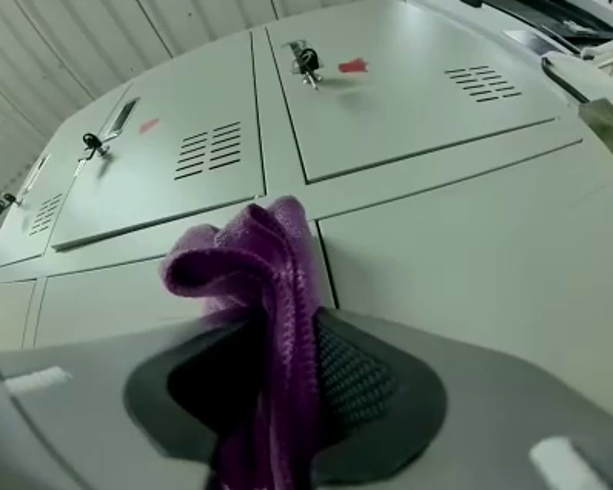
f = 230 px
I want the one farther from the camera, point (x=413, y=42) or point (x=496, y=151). Point (x=413, y=42).
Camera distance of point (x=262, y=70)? 246 mm.
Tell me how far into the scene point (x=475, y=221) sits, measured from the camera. 132 mm.
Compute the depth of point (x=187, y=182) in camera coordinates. 186 mm.
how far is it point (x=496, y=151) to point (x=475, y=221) 71 mm.
